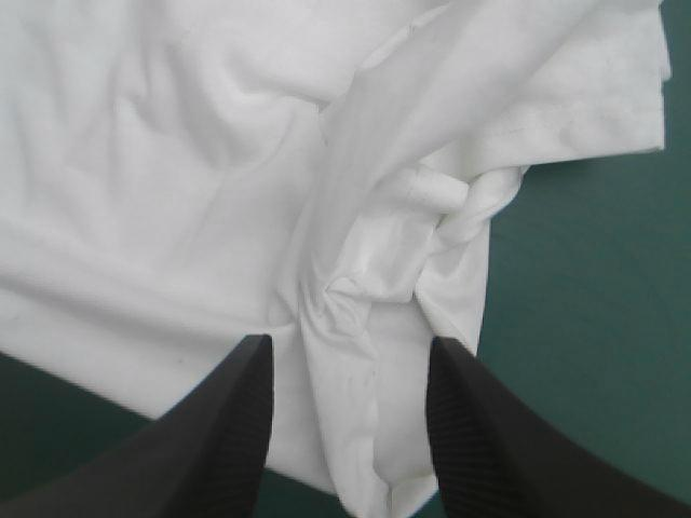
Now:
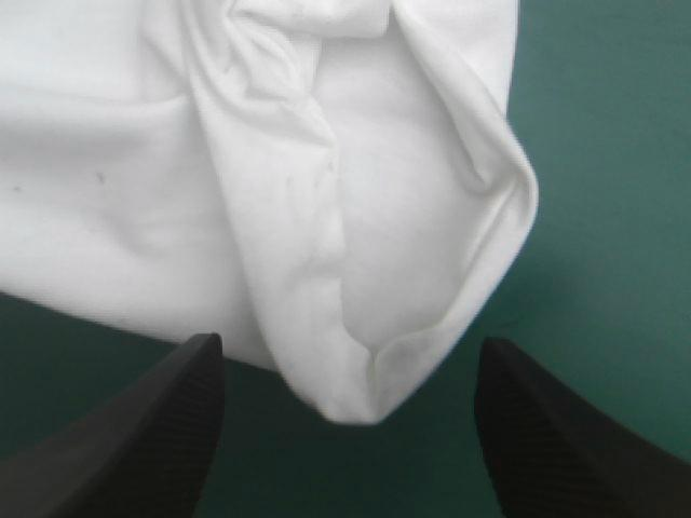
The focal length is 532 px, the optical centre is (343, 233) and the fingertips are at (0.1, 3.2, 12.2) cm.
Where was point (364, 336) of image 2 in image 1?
[386, 476]
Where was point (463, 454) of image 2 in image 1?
out of view
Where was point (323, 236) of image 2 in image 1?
[366, 414]
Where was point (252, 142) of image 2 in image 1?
[331, 357]
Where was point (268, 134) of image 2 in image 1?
[340, 352]
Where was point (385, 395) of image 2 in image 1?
[398, 514]
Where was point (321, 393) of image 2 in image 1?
[359, 509]
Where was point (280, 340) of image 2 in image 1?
[339, 475]
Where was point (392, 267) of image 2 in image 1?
[402, 431]
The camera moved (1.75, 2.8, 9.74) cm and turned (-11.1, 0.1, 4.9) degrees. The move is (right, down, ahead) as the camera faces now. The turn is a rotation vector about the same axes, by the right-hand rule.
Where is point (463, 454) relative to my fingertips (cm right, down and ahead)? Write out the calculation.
Match in image 1: out of view, so can't triangulate
Depth by eye ≈ 15.1 cm
Right of the camera = (x − centre x) × depth / focal length = (463 − 343) × 15.1 / 532 = 3.4 cm
Down from the camera = (y − centre y) × depth / focal length = (454 − 233) × 15.1 / 532 = 6.3 cm
Offset = (right, down, depth) − fingertips = (3.4, 6.3, 15.1) − (0.1, 3.2, 12.2) = (3.3, 3.1, 2.9) cm
Between the fingers? no
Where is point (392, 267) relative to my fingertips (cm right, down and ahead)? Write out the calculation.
Match in image 1: (402, 431)
Lens distortion: small
Corrected for the turn = (402, 431) rotated by (11.1, -0.1, -4.9) degrees = (410, 315)
Disparity in y = 315 − 267 = 48 px
Pixels from centre = 315 − 233 = 82 px
Depth = (focal length × move down − pixels from centre × move ahead) / disparity = (532 × 2.8 − 82 × 9.74) / 48 = (1489.6 − 798.68) / 48 = 690.92 / 48 = 14.4 cm
Right of the camera = (x − centre x) × depth / focal length = (392 − 343) × 14.4 / 532 = 1.3 cm
Down from the camera = (y − centre y) × depth / focal length = (267 − 233) × 14.4 / 532 = 0.9 cm
Offset = (right, down, depth) − fingertips = (1.3, 0.9, 14.4) − (0.1, 3.2, 12.2) = (1.2, -2.3, 2.2) cm
Between the fingers? no
